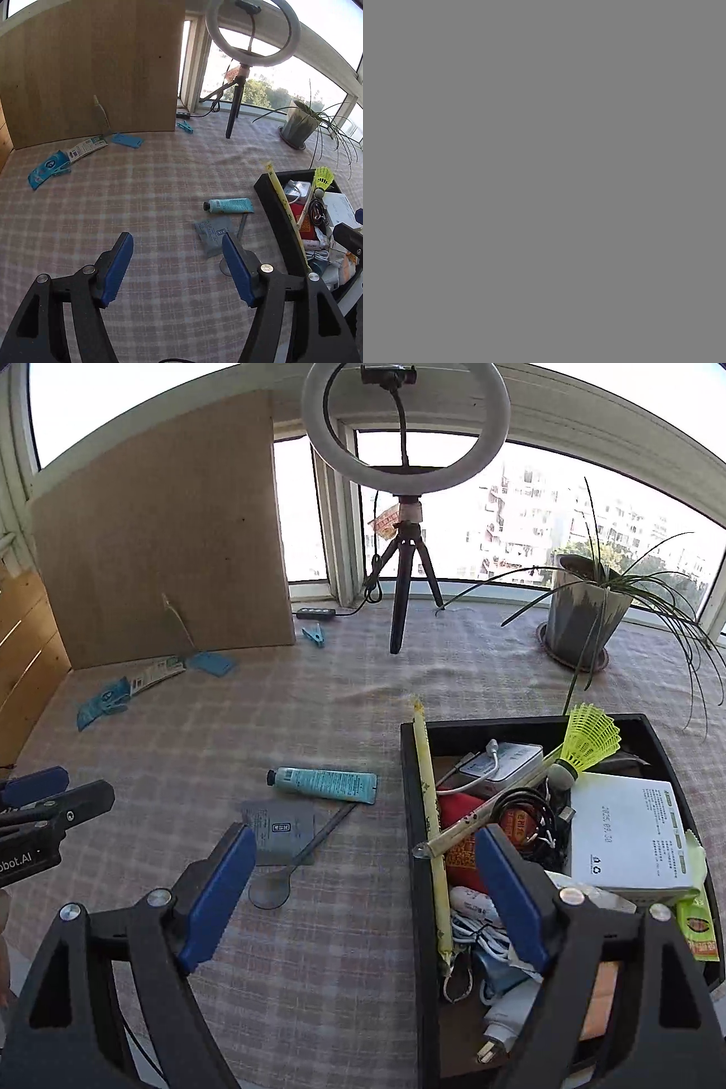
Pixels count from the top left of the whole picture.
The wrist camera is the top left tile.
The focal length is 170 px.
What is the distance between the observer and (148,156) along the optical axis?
395mm

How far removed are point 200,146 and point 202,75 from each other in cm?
23.3

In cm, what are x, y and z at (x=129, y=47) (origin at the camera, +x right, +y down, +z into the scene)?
(-11.6, -31.1, 29.3)

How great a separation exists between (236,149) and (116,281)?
45.1 cm

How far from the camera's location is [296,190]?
33.5 cm

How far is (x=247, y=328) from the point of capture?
0.194 metres

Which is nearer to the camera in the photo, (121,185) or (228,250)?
(228,250)

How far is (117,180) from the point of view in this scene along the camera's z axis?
1.132ft

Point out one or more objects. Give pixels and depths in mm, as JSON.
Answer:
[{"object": "upright light wooden board", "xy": [89, 70], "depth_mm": 302}, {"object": "flat blue rectangular case", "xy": [127, 140], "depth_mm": 416}, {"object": "blue soft tissue packet", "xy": [45, 170], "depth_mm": 325}]

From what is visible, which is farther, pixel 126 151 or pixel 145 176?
pixel 126 151

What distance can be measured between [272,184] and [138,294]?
0.332m

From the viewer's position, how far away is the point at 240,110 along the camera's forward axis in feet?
1.937

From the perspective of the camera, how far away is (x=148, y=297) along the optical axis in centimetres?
21.9

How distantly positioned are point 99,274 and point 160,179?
29.7cm

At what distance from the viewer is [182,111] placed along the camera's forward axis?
0.533 m

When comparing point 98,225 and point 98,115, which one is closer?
point 98,225

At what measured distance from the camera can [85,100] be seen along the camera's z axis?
13.81 inches

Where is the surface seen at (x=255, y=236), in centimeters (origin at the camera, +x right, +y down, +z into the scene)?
(14.8, 10.7, 30.6)
